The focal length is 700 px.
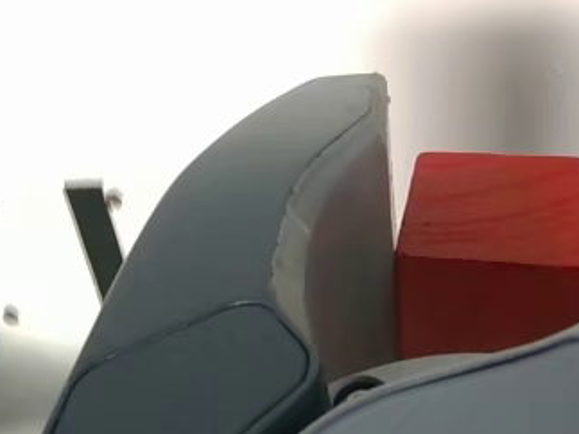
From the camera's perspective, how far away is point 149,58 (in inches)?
12.17

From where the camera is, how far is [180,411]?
0.229ft

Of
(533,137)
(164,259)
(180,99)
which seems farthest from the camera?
(180,99)

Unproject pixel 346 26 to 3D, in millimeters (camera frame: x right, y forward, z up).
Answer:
(24, 285, 79)

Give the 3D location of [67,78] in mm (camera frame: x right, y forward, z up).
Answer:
(-98, 322, 62)

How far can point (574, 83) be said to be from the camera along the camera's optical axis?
280 millimetres

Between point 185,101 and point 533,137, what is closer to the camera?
point 533,137

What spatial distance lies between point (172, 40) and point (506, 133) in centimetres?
15.0

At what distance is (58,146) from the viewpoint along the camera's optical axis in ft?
1.119

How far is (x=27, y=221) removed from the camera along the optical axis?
36.7cm

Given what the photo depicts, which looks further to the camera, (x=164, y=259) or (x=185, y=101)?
(x=185, y=101)

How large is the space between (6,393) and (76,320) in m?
0.077

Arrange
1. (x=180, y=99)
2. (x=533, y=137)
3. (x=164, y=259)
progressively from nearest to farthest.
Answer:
(x=164, y=259)
(x=533, y=137)
(x=180, y=99)

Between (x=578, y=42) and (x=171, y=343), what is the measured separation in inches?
9.78

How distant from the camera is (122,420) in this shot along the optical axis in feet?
0.231

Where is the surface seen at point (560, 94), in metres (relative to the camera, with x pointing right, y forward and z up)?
(0.115, 0.283, 0.052)

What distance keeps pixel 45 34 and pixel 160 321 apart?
26.7 centimetres

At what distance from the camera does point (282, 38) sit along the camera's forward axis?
29.3cm

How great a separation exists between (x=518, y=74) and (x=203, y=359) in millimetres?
245

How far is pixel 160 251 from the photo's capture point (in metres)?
0.088

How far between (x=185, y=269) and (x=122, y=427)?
20mm

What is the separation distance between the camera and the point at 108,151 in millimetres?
338
